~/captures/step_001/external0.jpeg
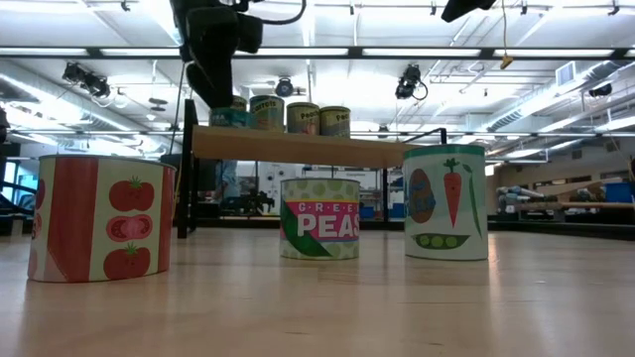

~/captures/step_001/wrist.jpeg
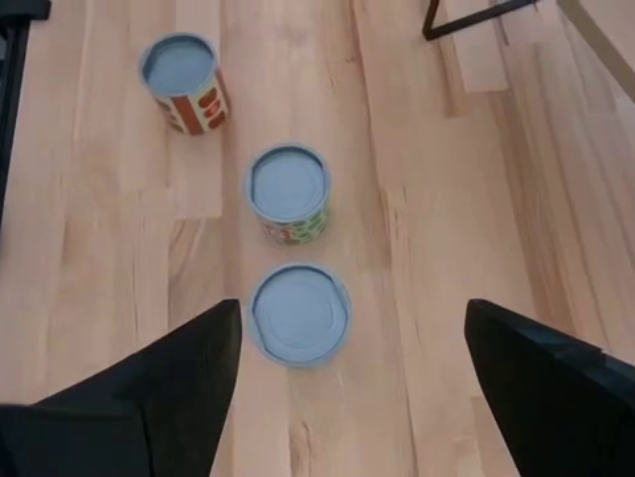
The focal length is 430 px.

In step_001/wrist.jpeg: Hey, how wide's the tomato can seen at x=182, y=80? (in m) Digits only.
0.056
